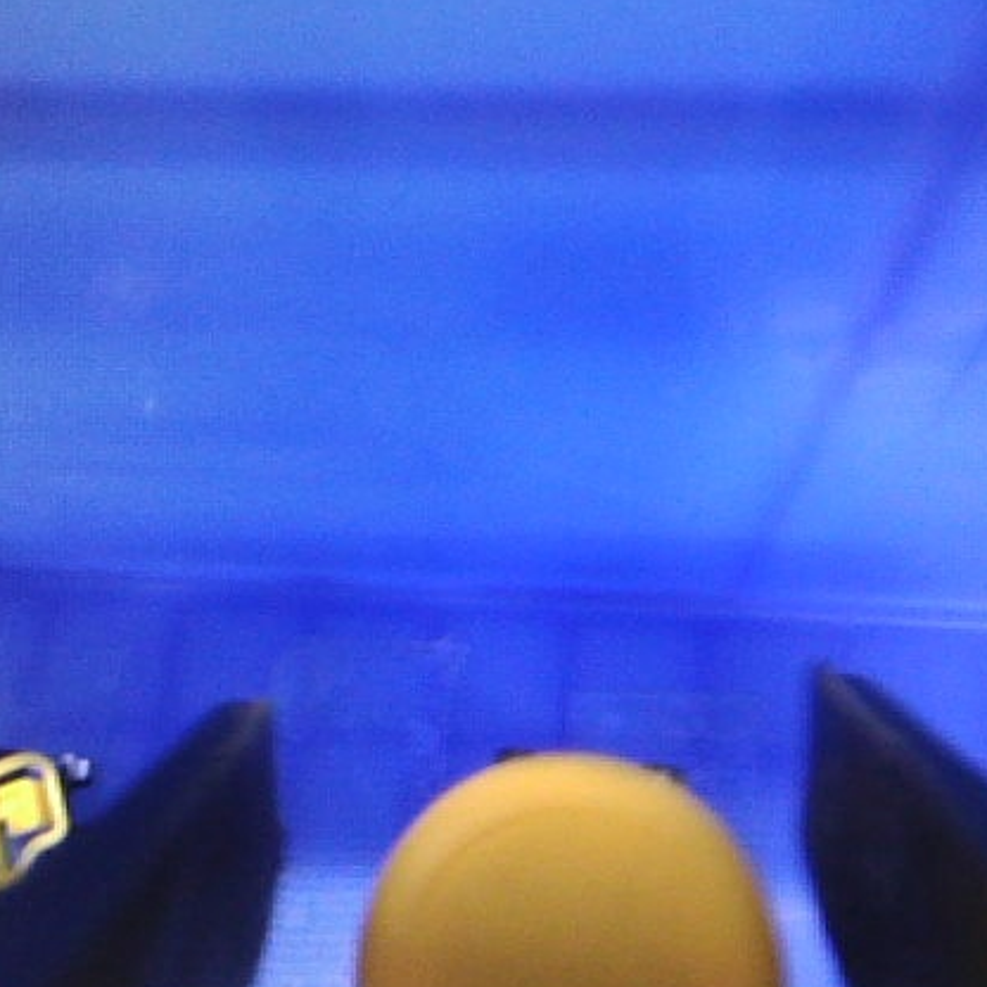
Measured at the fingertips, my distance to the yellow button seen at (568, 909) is 1.7 cm.
